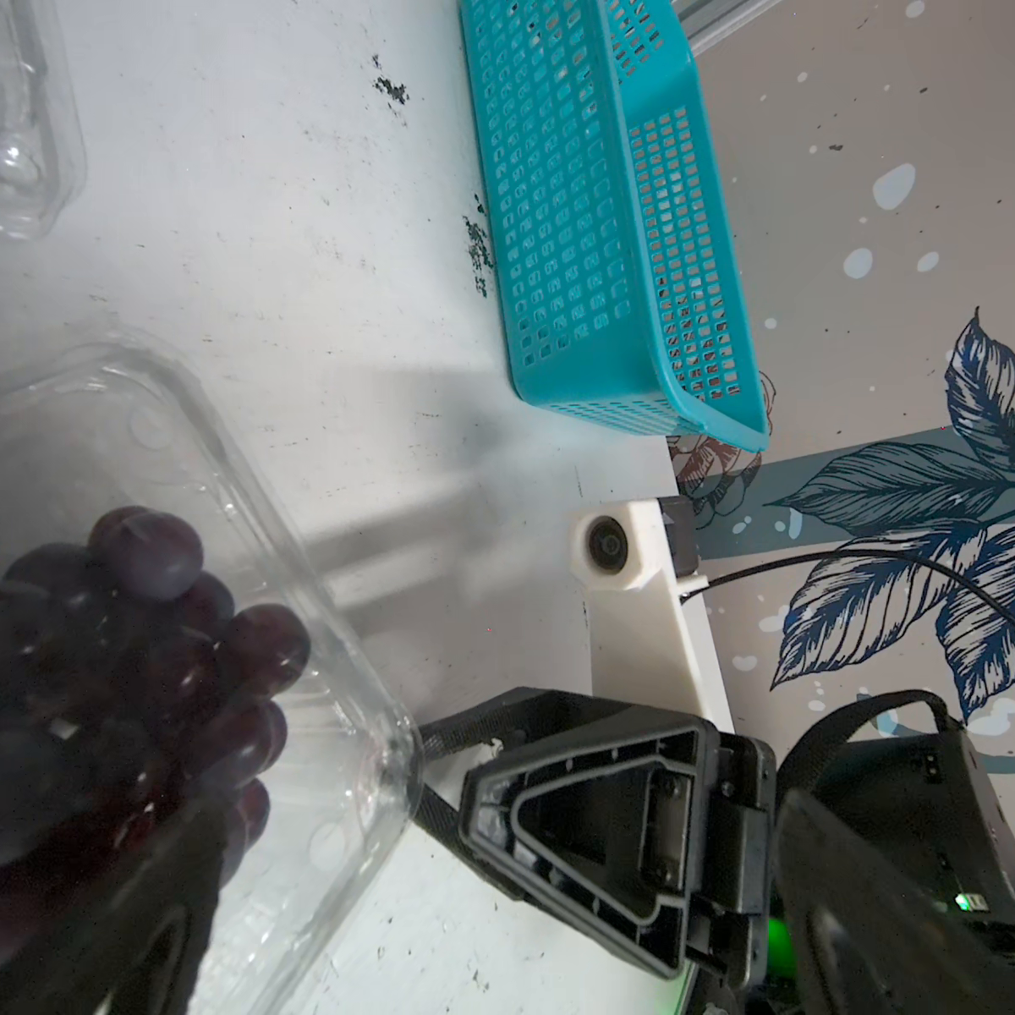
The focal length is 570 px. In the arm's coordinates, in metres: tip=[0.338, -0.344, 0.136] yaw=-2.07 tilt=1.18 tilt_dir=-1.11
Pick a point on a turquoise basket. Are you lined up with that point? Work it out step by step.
Turquoise basket: pixel (619, 287)
Where the gripper would land, going straight down: (149, 791)
Offset right in the image ≈ 0.139 m
Offset up in the image ≈ 0.213 m
Image right, in the arm's axes = (cos(yaw), sin(yaw)) = (cos(-2.07), sin(-2.07)) = (-0.479, -0.878)
Image up, in the arm's axes = (-sin(yaw), cos(yaw)) = (0.878, -0.479)
Move = offset right × image right + offset up × image up = 0.139 × (-0.479, -0.878) + 0.213 × (0.878, -0.479) = (0.120, -0.224) m
New position = tip + move = (0.338, -0.344) + (0.120, -0.224) = (0.458, -0.568) m
Length of the move = √(0.120² + (-0.224)²) = 0.254 m
Lined up (within 0.02 m)? 0.254 ≥ 0.02, so no
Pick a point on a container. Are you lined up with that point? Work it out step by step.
Container: pixel (61, 438)
Where the gripper would land, going straight down: (149, 791)
Offset right in the image ≈ -0.043 m
Offset up in the image ≈ 0.083 m
Image right, in the arm's axes = (cos(yaw), sin(yaw)) = (cos(-2.07), sin(-2.07)) = (-0.479, -0.878)
Image up, in the arm's axes = (-sin(yaw), cos(yaw)) = (0.878, -0.479)
Move = offset right × image right + offset up × image up = -0.043 × (-0.479, -0.878) + 0.083 × (0.878, -0.479) = (0.093, -0.002) m
New position = tip + move = (0.338, -0.344) + (0.093, -0.002) = (0.431, -0.346) m
Length of the move = √(0.093² + (-0.002)²) = 0.093 m
Lined up (within 0.02 m)? 0.093 ≥ 0.02, so no
